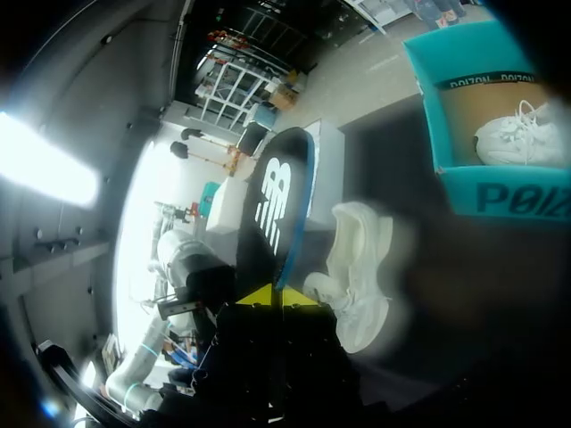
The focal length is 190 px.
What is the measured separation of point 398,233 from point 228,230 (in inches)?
41.08

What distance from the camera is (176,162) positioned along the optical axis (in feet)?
12.93

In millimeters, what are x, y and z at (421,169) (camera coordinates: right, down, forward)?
(279, -89, 286)

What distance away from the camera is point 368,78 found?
1.43 m

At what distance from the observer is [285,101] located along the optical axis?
2737mm

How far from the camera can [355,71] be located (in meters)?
1.63

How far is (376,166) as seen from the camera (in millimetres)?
388

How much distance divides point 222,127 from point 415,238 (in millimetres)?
5096

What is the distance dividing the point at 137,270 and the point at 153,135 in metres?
3.31

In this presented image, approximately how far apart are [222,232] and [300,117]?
209.9cm

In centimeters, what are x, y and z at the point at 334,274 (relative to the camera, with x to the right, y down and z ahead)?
(9.1, 9.9, 29.5)

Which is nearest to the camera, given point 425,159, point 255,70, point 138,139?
point 425,159

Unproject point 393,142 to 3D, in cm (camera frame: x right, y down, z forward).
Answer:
(26.4, -16.8, 35.5)

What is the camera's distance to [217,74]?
3.09 m

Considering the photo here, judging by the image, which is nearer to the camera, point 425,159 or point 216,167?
point 425,159

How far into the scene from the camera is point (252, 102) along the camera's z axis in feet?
11.74

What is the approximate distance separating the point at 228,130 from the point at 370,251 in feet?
16.41

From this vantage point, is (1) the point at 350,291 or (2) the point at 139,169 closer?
(1) the point at 350,291

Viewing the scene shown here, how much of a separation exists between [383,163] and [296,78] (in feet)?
10.37

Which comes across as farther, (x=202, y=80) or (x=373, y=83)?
(x=202, y=80)

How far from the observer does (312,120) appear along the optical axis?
2.18 meters

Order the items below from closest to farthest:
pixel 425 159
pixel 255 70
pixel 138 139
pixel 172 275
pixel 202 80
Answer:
1. pixel 172 275
2. pixel 425 159
3. pixel 255 70
4. pixel 202 80
5. pixel 138 139

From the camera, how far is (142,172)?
3.52 meters
